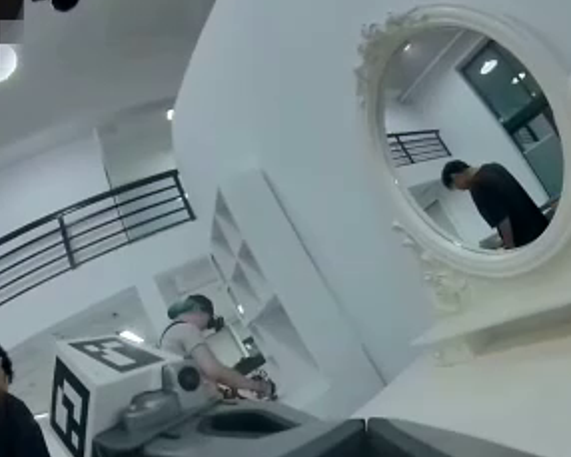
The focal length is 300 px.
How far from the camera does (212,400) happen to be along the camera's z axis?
206 mm

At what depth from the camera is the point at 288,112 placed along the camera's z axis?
1.264 metres

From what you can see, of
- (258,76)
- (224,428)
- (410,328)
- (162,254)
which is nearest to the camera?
(224,428)

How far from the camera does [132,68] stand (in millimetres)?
4158

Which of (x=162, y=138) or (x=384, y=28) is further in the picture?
(x=162, y=138)

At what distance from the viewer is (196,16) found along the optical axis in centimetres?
405.5

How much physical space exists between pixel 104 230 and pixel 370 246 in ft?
11.794

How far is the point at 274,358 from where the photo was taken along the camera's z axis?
1928 mm

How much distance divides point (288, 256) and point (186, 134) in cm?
208.8

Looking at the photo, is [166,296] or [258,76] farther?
[166,296]

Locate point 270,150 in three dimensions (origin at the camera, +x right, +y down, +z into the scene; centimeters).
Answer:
(-8.1, -38.6, 153.3)

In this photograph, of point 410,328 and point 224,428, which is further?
point 410,328

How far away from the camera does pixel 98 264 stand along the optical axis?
3345 mm

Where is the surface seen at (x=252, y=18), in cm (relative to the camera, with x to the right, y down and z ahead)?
(-18.8, -94.1, 128.9)

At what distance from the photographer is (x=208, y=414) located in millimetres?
182

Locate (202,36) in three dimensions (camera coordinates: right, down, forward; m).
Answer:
(-0.600, -1.277, 1.953)

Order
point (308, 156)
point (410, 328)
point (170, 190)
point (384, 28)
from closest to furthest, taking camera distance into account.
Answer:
point (384, 28)
point (410, 328)
point (308, 156)
point (170, 190)

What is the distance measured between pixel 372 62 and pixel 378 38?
65 mm

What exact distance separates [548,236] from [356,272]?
805 mm

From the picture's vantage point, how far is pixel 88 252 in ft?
11.402

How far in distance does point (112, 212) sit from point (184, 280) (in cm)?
125.4

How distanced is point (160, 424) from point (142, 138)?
489.5 cm

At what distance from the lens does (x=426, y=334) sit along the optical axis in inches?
29.37
